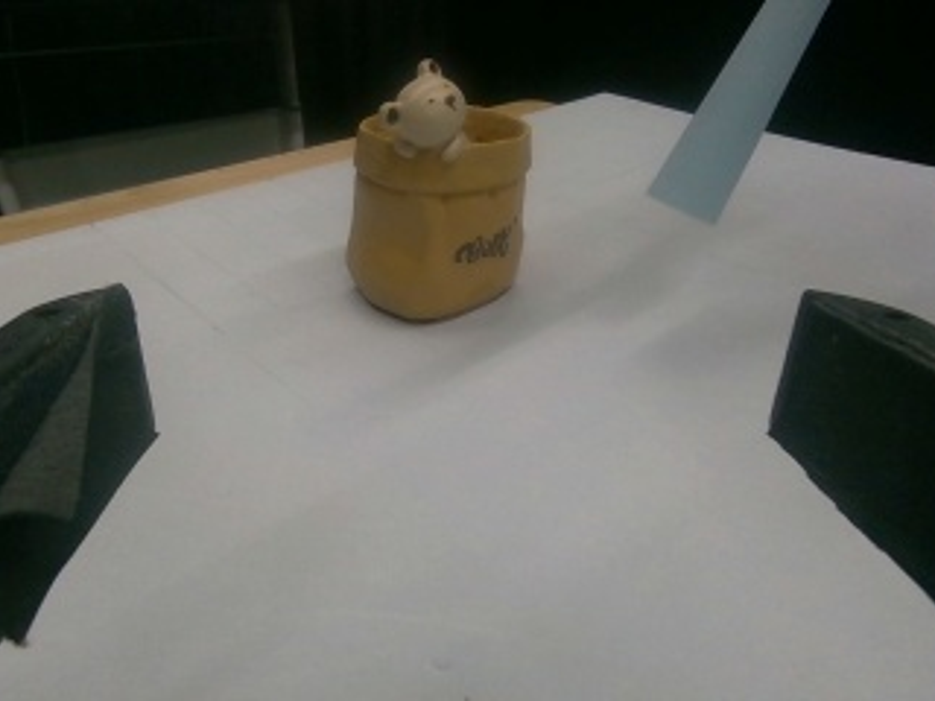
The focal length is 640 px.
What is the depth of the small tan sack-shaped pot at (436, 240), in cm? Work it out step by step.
Physical size ≈ 7.4 cm
Opposite edges: (354, 207), (520, 219)
Size in pixels = √((520 − 354)² + (219 − 207)²) = 166 px
Depth = focal length × physical size / size in pixels = 640 × 7.4 / 166 = 28.5 cm
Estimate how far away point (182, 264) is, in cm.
33.3
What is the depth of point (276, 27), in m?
1.707
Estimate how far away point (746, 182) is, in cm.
45.9
